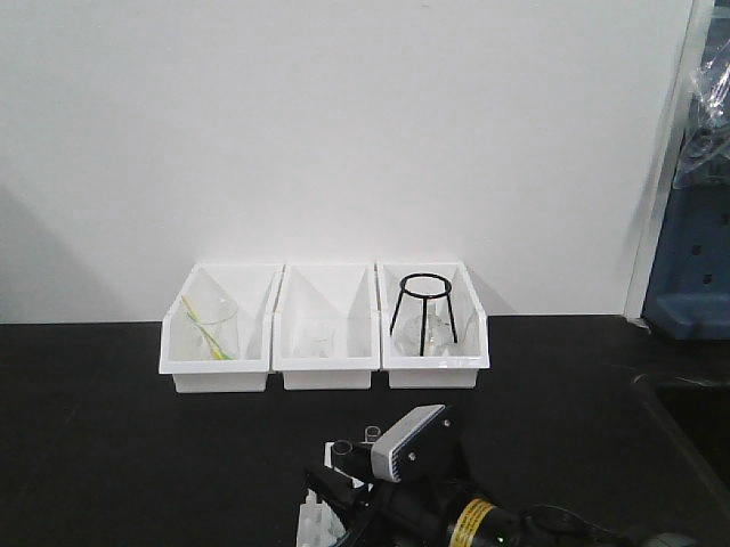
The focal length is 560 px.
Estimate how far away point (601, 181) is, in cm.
94.6
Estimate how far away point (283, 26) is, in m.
0.831
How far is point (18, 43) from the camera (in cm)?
82.3
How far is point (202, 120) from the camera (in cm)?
88.7
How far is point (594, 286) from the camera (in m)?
1.031
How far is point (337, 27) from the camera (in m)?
0.832
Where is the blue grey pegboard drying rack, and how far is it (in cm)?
(688, 296), 99.3 cm
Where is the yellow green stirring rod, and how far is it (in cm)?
(219, 353), 89.9 cm
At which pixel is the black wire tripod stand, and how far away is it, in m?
(403, 284), 0.988 m
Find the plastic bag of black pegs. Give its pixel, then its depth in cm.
(703, 155), 83.5 cm
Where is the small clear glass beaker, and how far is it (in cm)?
(318, 348), 92.2 cm
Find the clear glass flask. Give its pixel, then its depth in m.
(438, 337), 0.917 m
